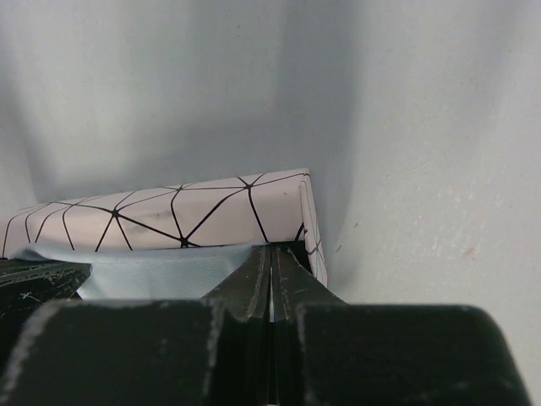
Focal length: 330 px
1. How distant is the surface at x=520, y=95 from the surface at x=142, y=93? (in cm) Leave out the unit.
15.4
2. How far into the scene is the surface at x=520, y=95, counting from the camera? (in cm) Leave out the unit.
11.8
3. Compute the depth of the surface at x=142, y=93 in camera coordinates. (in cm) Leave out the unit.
15.2
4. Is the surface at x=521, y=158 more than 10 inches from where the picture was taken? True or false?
False.
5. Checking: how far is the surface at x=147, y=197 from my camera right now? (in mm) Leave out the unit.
147
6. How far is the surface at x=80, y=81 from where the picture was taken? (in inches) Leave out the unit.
6.2
